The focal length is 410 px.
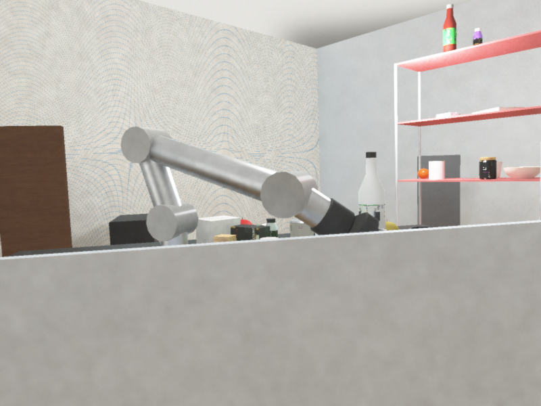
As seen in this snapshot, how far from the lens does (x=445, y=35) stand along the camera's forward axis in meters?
2.005

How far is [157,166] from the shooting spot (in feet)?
3.156

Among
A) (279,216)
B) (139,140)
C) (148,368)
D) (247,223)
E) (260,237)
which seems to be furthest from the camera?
(247,223)

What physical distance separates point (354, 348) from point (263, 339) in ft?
0.518

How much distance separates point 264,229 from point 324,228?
59.8 cm

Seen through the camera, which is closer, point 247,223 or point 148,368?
point 148,368

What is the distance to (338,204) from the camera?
2.528 feet

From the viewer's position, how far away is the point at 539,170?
1821 millimetres

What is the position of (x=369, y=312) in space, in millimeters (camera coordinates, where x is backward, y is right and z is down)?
(-695, 167, 184)

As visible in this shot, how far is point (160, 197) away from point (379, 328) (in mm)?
557

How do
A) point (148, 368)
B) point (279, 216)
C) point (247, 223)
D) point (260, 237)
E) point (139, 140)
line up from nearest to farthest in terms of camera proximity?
point (148, 368), point (279, 216), point (139, 140), point (260, 237), point (247, 223)

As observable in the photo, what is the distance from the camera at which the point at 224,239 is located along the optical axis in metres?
1.273

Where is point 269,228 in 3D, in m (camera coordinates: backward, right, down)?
(-1.367, -0.003, 0.084)

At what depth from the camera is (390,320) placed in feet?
2.311

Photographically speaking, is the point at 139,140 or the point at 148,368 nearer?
the point at 148,368

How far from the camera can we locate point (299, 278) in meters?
0.666

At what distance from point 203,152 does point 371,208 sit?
1.774ft

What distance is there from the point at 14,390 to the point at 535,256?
0.884 meters

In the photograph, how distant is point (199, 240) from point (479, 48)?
1.554 m

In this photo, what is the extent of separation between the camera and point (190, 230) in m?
0.997

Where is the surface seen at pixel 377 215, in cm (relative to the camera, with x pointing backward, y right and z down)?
(-117.8, 30.4, 3.6)

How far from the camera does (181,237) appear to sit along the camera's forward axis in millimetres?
966
